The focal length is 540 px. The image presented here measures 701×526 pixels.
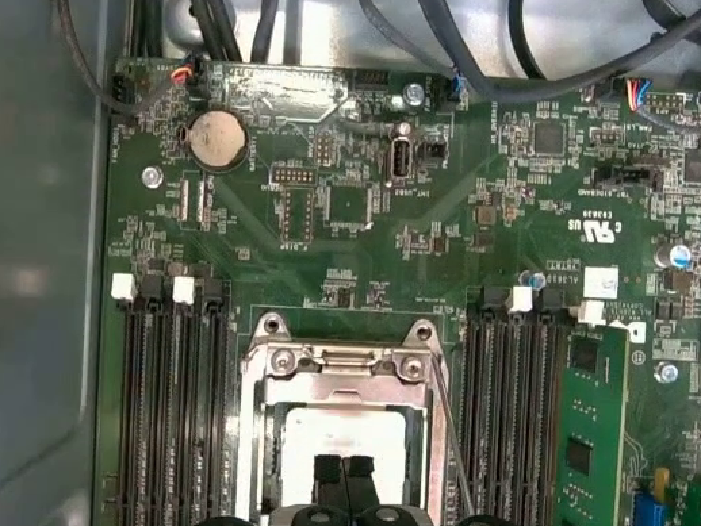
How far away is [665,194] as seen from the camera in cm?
20.9

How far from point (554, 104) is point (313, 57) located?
0.307 ft

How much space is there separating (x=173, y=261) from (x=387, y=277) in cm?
7.8

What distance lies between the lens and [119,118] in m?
0.192

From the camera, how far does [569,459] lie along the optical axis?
0.621 ft

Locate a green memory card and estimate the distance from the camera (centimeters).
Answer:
[589,442], 18.2 centimeters

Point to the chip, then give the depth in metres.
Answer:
(345, 432), 0.188 metres

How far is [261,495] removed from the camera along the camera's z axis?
0.624ft

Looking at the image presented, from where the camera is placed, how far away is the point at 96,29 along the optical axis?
0.180m

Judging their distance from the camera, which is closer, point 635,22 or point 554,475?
point 554,475

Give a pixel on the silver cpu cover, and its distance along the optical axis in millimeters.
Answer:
(338, 364), 191 millimeters

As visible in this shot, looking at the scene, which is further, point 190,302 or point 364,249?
point 364,249

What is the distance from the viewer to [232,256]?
0.637 feet

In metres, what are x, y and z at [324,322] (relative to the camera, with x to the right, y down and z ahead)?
(-0.010, 0.022, 0.197)

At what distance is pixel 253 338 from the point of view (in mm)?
193

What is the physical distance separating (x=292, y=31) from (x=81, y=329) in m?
0.138

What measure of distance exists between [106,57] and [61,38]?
0.031 m

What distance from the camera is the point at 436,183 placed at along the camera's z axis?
0.661ft

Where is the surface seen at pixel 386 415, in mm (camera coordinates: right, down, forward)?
(12, 54, 190)

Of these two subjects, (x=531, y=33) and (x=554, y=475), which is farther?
(x=531, y=33)
